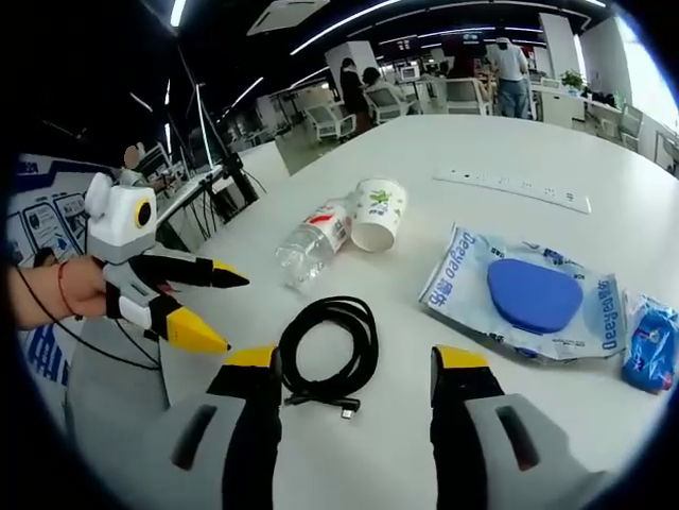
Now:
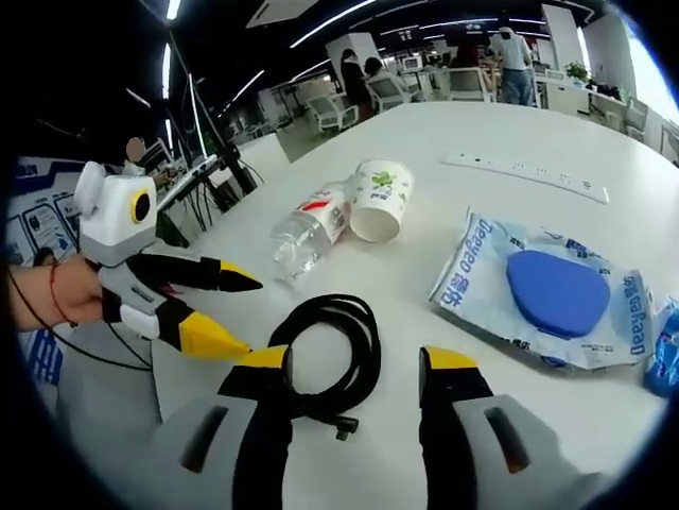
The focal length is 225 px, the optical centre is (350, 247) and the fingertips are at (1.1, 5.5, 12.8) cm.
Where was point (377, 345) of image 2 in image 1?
[375, 339]
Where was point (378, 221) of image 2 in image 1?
[375, 234]
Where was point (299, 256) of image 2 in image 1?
[305, 263]
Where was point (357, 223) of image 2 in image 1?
[357, 236]
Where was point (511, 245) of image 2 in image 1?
[492, 255]
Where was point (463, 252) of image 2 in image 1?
[448, 261]
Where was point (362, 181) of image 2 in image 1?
[361, 198]
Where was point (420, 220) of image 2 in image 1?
[413, 232]
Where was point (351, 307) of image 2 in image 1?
[353, 307]
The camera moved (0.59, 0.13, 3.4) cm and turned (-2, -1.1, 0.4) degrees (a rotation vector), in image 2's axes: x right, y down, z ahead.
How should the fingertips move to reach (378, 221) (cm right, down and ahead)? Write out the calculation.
In image 1: (375, 234)
Lens distortion: small
Without the rotation = (375, 234) rotated by (2, 1.1, -0.4) degrees = (379, 226)
Shift in y = 226 - 221 = 5 px, too small to triangulate
Estimated depth ~ 22.0 cm
Right of the camera = (x - centre x) * depth / focal length = (378 - 350) * 22.0 / 225 = 2.7 cm
Down from the camera = (y - centre y) * depth / focal length = (221 - 247) * 22.0 / 225 = -2.5 cm
Offset = (right, down, depth) - fingertips = (2.7, -2.5, 22.0) - (1.1, 5.5, 12.8) = (1.6, -8.0, 9.2) cm
Would closing now pinch that exact spot? no
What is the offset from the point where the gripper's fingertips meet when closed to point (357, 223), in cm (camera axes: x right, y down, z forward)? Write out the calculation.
In image 1: (357, 236)
Lens distortion: small
Without the rotation = (357, 236) rotated by (2, 1.1, -0.4) degrees = (361, 228)
Shift in y = 228 - 223 = 5 px, too small to triangulate
Estimated depth ~ 23.3 cm
Right of the camera = (x - centre x) * depth / focal length = (357 - 350) * 23.3 / 225 = 0.7 cm
Down from the camera = (y - centre y) * depth / focal length = (223 - 247) * 23.3 / 225 = -2.5 cm
Offset = (right, down, depth) - fingertips = (0.7, -2.5, 23.3) - (1.1, 5.5, 12.8) = (-0.4, -8.0, 10.5) cm
Would closing now pinch that exact spot? no
